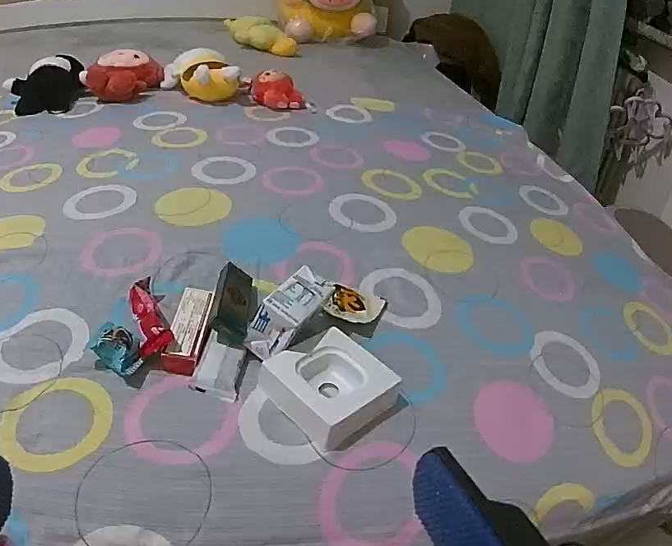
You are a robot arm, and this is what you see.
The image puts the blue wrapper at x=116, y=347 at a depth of 0.428 meters.
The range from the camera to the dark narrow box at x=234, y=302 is 0.495 meters.
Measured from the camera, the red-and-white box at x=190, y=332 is 0.464 meters away.
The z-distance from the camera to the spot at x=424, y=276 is 0.655 meters.
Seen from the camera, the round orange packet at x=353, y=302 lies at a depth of 0.574 meters.
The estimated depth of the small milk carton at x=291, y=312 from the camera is 0.452 meters.
